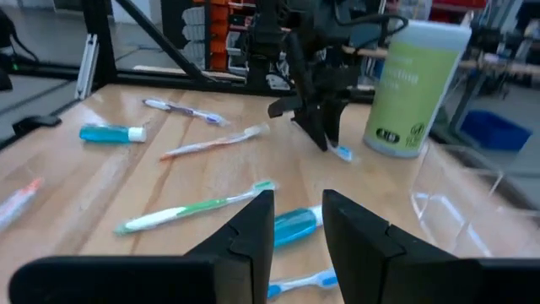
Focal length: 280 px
Would the green wipes canister have to move rightward in the picture to reach its centre?
Answer:
No
Suppose a lens blur is added that grows stronger with distance from the camera. Which of the blue-and-white toothbrush at column 323, row 279 or the green wipes canister would be more blurred?
Answer:
The green wipes canister
Would you disagree or agree with calling it a mistake to say the green wipes canister is right of the gripper from the camera's view?
Answer:
Disagree
In a horizontally mirrored copy of this shot, the blue-and-white toothbrush at column 323, row 279 sits on which side of the green-headed toothbrush at column 148, row 220, left or right?
Answer:
Left
Is the green-headed toothbrush at column 148, row 220 less or more of a hazard to an arm working on the right side of the view than to one on the left?
Answer:
Less
